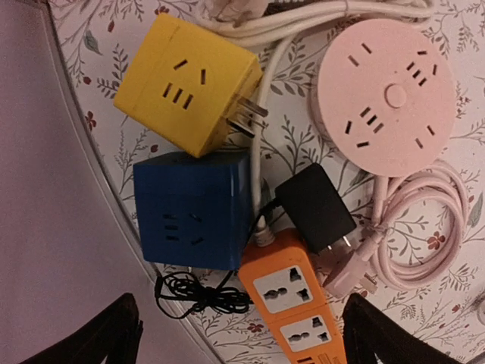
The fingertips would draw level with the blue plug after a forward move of 0.050 meters.
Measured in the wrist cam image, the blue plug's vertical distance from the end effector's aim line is 0.022 meters up.
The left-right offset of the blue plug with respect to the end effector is 0.025 meters left.
